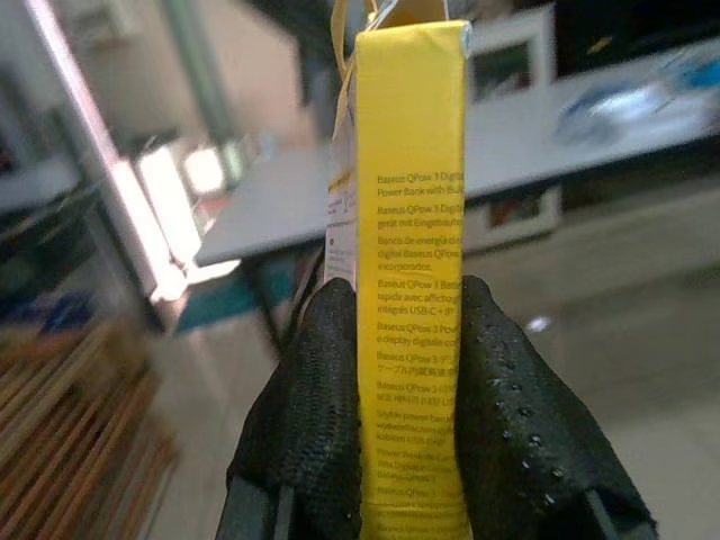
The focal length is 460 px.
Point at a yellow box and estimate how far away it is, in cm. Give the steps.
Pixel: (408, 66)
Edge pixels: (356, 280), (459, 280)
Size in the image = 459 - 356 = 103 px
Actual size: about 1.6 cm
Depth = focal length * actual size / size in the image = 460 * 1.6 / 103 = 7.1 cm
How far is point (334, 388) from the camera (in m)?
0.062
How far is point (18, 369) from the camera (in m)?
0.912
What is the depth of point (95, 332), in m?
0.971
